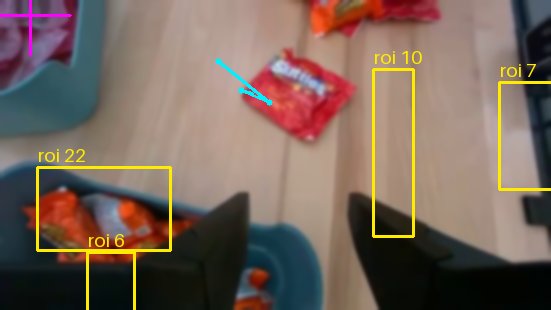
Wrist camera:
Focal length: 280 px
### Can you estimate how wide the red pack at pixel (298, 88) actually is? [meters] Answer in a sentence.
The real-world width of the red pack at pixel (298, 88) is close to 0.083 m.

